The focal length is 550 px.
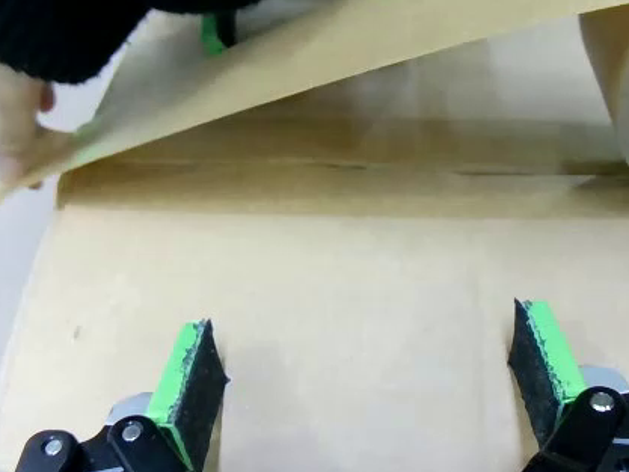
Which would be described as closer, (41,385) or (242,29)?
(41,385)

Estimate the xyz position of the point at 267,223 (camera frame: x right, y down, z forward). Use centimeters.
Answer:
(-1.5, -0.4, 18.0)

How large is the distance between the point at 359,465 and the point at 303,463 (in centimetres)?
1.5

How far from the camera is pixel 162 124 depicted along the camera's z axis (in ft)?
0.579

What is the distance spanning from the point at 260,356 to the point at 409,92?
4.69 inches

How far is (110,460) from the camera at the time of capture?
0.095 metres

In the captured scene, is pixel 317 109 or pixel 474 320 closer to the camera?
pixel 474 320

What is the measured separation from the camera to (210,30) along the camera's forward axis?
228 millimetres

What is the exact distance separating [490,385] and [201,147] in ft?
0.443

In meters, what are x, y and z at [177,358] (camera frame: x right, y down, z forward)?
(-0.032, 0.028, 0.123)

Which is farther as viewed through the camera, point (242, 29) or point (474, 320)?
point (242, 29)

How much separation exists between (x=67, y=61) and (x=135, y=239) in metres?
0.065

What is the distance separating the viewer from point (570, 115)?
19.5 centimetres

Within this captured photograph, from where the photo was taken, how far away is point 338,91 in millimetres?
215

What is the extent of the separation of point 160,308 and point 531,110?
0.153m

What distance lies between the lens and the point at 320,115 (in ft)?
0.686

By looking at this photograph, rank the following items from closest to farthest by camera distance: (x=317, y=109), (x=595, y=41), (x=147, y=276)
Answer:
(x=595, y=41)
(x=147, y=276)
(x=317, y=109)

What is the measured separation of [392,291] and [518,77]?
11.3cm

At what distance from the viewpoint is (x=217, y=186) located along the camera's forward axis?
193mm

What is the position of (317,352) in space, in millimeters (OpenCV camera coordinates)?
(1, 33, 152)

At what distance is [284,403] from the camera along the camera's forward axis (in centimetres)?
14.5

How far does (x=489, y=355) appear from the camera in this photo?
0.465 feet

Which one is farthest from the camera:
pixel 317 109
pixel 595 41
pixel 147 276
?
pixel 317 109
